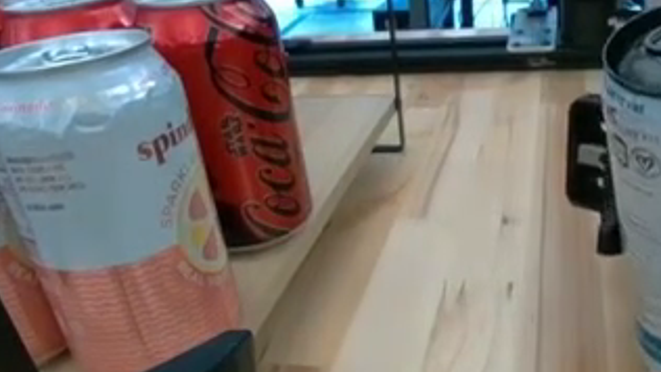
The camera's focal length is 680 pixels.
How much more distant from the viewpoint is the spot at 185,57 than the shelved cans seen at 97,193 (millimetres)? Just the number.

74

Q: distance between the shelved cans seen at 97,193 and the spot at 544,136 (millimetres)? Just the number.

426

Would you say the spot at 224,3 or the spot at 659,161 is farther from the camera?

spot at 224,3

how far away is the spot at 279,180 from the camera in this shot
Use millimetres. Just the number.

350

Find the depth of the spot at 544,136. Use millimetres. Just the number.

571

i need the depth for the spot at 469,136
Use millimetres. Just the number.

584

